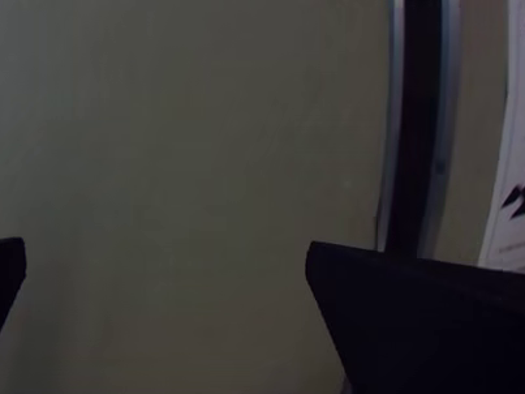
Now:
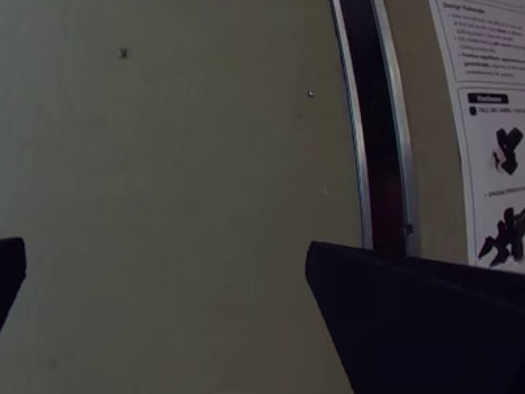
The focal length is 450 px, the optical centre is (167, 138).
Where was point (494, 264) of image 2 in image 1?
[514, 216]
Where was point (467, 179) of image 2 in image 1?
[509, 116]
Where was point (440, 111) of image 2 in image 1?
[496, 29]
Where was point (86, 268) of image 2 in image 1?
[38, 203]
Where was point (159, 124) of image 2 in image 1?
[134, 11]
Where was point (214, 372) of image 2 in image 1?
[192, 320]
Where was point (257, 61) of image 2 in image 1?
out of view
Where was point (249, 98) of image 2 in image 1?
out of view
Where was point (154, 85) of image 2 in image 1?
out of view
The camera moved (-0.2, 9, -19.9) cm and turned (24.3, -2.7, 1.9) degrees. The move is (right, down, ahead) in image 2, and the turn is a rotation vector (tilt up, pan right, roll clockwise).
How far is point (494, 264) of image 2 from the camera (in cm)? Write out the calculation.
In image 1: (514, 216)
Lens distortion: too large to triangulate
Depth by eye ≈ 63.6 cm
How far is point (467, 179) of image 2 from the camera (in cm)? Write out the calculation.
In image 1: (509, 116)
Lens distortion: too large to triangulate
Depth by eye ≈ 66.6 cm
